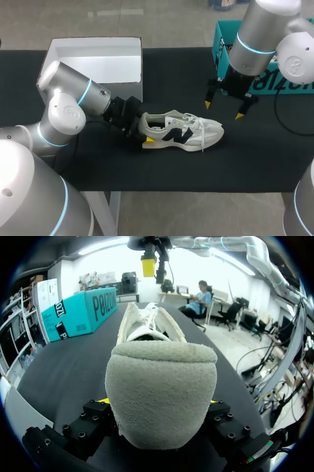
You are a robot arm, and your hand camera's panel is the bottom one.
Depth comparison between the teal shoebox located at [81, 312] and point [185, 274]: which is farther? point [185, 274]
Which is closer to where the photo was taken from, point [94, 418] or point [91, 335]? point [94, 418]
Which of these is closer to the viewer: point [234, 363] or point [167, 436]? point [167, 436]
Give me the depth of point [132, 270]. about 210.3 cm
distance from point [185, 274] to the teal shoebox located at [81, 312]? about 330.1 cm
Distance from point [234, 363] to point [94, 418]? about 185.5 cm
Distance, point [132, 270] to point [102, 300]? about 281.2 cm
